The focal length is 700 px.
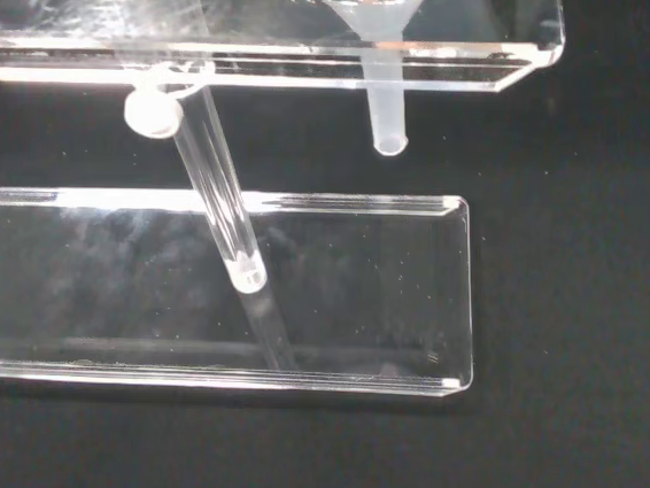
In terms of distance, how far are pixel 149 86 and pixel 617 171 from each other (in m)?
0.25

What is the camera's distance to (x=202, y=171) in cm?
24.0

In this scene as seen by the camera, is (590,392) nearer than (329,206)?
Yes

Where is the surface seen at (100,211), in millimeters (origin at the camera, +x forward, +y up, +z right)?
(349, 16, -110)

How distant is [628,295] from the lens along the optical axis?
12.10 inches

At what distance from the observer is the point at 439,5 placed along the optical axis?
15.2 centimetres

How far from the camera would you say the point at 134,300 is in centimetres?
32.1

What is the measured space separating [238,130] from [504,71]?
24.5 cm

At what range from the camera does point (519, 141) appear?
0.36m

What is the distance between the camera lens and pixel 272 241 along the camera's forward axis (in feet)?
1.09

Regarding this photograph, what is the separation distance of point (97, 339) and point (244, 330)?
0.07m

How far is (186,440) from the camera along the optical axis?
0.29 metres

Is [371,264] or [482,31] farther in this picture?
[371,264]

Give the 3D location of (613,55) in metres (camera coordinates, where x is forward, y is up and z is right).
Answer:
(0.382, 0.103, 0.157)

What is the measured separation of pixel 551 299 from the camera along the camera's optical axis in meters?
0.31

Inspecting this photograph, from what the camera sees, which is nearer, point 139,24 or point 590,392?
point 139,24

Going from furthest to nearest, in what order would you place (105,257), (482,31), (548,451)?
(105,257)
(548,451)
(482,31)

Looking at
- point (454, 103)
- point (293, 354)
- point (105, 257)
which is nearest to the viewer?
point (293, 354)

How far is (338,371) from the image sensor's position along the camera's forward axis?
29.7 cm

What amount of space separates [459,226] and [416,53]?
0.626 feet

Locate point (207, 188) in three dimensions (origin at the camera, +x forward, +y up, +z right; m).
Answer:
(0.249, 0.020, -0.042)

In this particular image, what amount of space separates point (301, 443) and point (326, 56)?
18.2cm

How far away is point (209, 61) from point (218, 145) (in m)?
0.08
